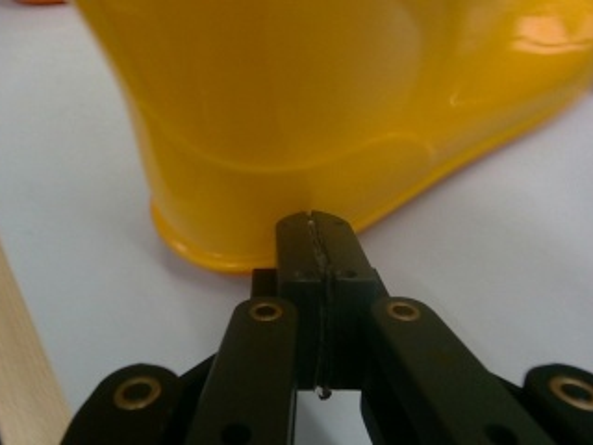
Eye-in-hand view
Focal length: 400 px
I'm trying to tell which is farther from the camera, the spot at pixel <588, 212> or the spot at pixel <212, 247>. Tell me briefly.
That would be the spot at pixel <588, 212>.
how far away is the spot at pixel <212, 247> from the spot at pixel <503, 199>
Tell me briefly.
I'd say 105 millimeters.
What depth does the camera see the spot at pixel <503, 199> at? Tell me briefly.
Looks like 149 millimeters.
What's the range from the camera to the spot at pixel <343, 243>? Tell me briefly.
It's about 90 millimeters away.
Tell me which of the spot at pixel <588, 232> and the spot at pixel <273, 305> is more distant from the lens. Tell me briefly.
The more distant is the spot at pixel <588, 232>.
